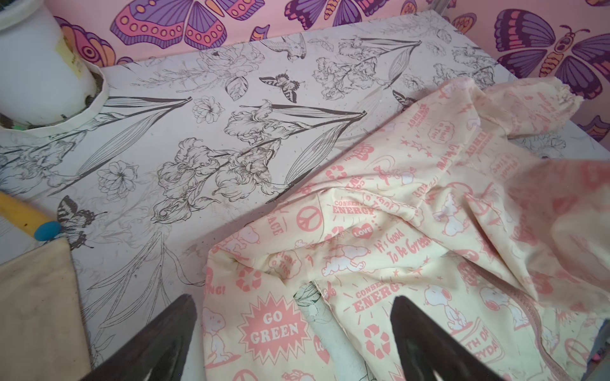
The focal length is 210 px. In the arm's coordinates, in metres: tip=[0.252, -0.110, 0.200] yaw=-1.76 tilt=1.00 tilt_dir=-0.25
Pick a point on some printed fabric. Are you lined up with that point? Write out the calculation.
Printed fabric: pixel (439, 217)
Spot straight below the gripper: (281, 315)
Gap right in the image ≈ 0.222 m
Gap up in the image ≈ 0.113 m
Image right, in the arm's axes = (cos(yaw), sin(yaw)) = (cos(-1.76), sin(-1.76)) = (-0.188, -0.982)
Image up, in the arm's axes = (-sin(yaw), cos(yaw)) = (0.982, -0.188)
Move = gap right × image right + gap up × image up = 0.222 × (-0.188, -0.982) + 0.113 × (0.982, -0.188) = (0.069, -0.239) m
Goal = tip + move = (0.252, -0.110) + (0.069, -0.239) = (0.321, -0.349) m
Length of the move = √(0.069² + (-0.239)²) = 0.249 m
Lined up (within 0.02 m)? 0.249 ≥ 0.02, so no
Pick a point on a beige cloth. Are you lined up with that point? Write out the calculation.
Beige cloth: pixel (43, 342)
Spot straight below the gripper: (281, 315)
Gap right in the image ≈ -0.246 m
Gap up in the image ≈ -0.024 m
Image right, in the arm's axes = (cos(yaw), sin(yaw)) = (cos(-1.76), sin(-1.76)) = (-0.188, -0.982)
Image up, in the arm's axes = (-sin(yaw), cos(yaw)) = (0.982, -0.188)
Move = gap right × image right + gap up × image up = -0.246 × (-0.188, -0.982) + (-0.024) × (0.982, -0.188) = (0.023, 0.246) m
Goal = tip + move = (0.252, -0.110) + (0.023, 0.246) = (0.275, 0.136) m
Length of the move = √(0.023² + 0.246²) = 0.247 m
Lined up (within 0.02 m)? 0.247 ≥ 0.02, so no
